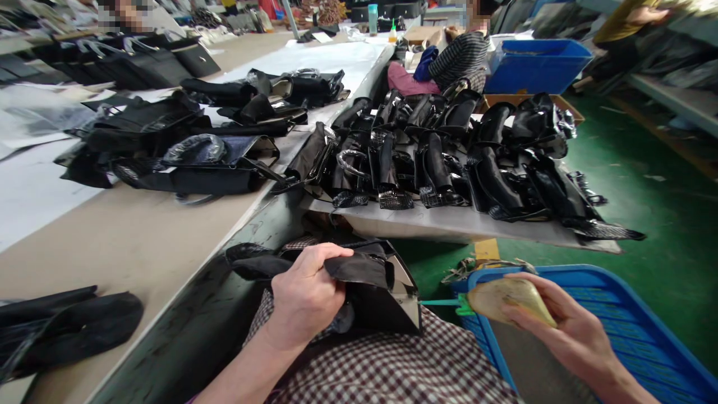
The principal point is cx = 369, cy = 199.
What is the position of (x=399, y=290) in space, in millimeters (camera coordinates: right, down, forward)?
(50, 203, 296)

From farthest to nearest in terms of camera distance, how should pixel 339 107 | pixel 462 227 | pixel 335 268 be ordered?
pixel 339 107 > pixel 462 227 > pixel 335 268

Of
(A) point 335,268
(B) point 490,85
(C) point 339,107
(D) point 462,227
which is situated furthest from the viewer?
(B) point 490,85

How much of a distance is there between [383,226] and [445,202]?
0.382 m

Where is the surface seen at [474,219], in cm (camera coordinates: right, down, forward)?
(30.1, 7.3, 50.2)

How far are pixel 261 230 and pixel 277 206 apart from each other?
8.3 centimetres

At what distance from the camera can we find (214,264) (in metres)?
0.326

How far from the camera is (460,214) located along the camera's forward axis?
51.2 centimetres

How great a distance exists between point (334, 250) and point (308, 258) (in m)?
0.032

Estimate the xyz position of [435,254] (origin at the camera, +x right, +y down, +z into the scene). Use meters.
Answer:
(0.400, 0.440, 1.065)

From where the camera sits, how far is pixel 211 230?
37.4cm

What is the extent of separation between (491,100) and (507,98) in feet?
0.437

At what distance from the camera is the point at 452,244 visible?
1085mm

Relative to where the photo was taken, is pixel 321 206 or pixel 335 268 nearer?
pixel 335 268

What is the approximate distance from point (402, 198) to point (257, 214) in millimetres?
353

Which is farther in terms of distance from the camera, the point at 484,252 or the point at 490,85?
the point at 490,85

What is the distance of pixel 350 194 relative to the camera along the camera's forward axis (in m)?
0.489

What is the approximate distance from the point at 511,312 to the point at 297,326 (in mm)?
236

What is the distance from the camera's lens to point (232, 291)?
0.387 meters

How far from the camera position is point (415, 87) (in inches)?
45.98

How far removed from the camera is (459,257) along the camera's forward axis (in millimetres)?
1030

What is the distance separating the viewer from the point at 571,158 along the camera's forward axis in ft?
4.385

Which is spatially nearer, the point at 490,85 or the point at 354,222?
the point at 354,222
